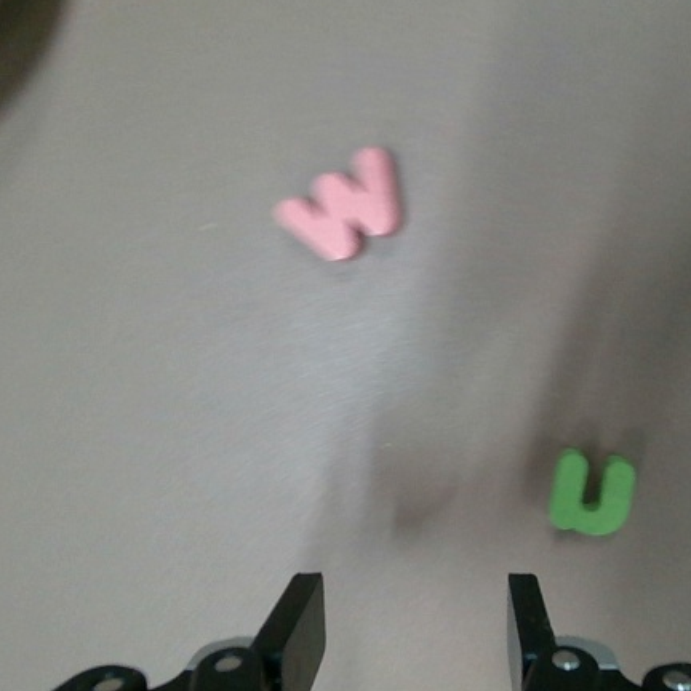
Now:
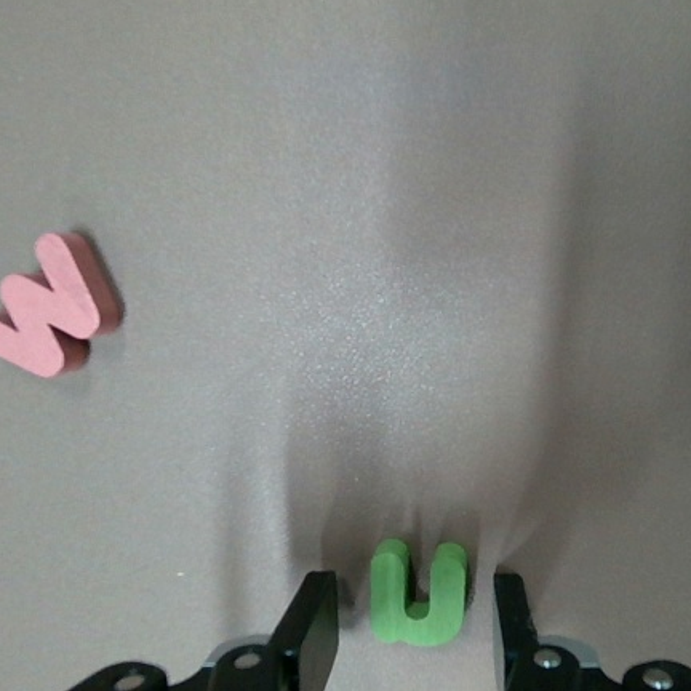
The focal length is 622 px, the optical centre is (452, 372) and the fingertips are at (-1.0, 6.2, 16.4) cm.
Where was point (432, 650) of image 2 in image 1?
[599, 538]
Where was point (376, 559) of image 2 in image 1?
[560, 460]
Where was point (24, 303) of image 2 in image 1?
[337, 197]
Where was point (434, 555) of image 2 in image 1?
[607, 462]
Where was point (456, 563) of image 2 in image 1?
[628, 469]
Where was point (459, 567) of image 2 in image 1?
[631, 472]
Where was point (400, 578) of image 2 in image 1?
[580, 477]
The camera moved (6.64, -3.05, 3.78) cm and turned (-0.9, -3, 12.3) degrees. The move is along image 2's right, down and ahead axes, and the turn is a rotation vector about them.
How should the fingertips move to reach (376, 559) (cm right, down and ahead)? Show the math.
Match in image 1: (560, 460)
Lens distortion: small
Corrected for the turn = (560, 460) rotated by (0.9, 3, -12.3) degrees = (609, 422)
Disparity in x = 609 − 376 = 233 px
Pixels from centre = 609 − 452 = 157 px
Depth = (focal length × move right − pixels from centre × move ahead) ÷ disparity = (622 × 6.64 − 157 × 3.78) ÷ 233 = (4130.08 − 593.46) ÷ 233 = 3536.62 ÷ 233 = 15.2 cm
Right of the camera = (x − centre x) × depth ÷ focal length = (376 − 452) × 15.2 ÷ 622 = -1.9 cm
Down from the camera = (y − centre y) × depth ÷ focal length = (559 − 372) × 15.2 ÷ 622 = 4.6 cm
From the fingertips = (right, down, depth) − fingertips = (-1.9, 4.6, 15.2) − (-1.0, 6.2, 16.4) = (-0.9, -1.6, -1.2) cm
Between the fingers? maybe
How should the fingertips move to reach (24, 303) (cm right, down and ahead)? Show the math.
Match in image 1: (337, 197)
Lens distortion: small
Corrected for the turn = (337, 197) rotated by (0.9, 3, -12.3) degrees = (334, 213)
Disparity in x = 334 − 24 = 310 px
Pixels from centre = 334 − 452 = -118 px
Depth = (focal length × move right − pixels from centre × move ahead) ÷ disparity = (622 × 6.64 − (-118) × 3.78) ÷ 310 = (4130.08 − (-446.04)) ÷ 310 = 4576.12 ÷ 310 = 14.8 cm
Right of the camera = (x − centre x) × depth ÷ focal length = (24 − 452) × 14.8 ÷ 622 = -10.2 cm
Down from the camera = (y − centre y) × depth ÷ focal length = (303 − 372) × 14.8 ÷ 622 = -1.6 cm
From the fingertips = (right, down, depth) − fingertips = (-10.2, -1.6, 14.8) − (-1.0, 6.2, 16.4) = (-9.2, -7.8, -1.6) cm
Between the fingers? no
